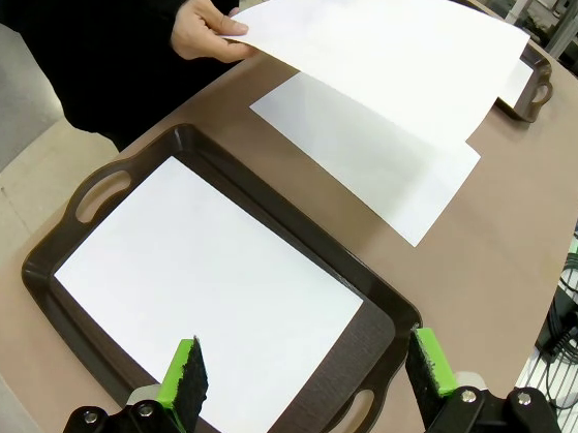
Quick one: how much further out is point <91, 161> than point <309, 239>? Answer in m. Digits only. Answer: 0.967
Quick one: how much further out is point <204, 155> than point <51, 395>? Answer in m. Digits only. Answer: 0.134
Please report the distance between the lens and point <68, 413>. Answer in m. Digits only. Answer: 0.322
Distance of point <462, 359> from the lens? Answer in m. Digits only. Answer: 0.403
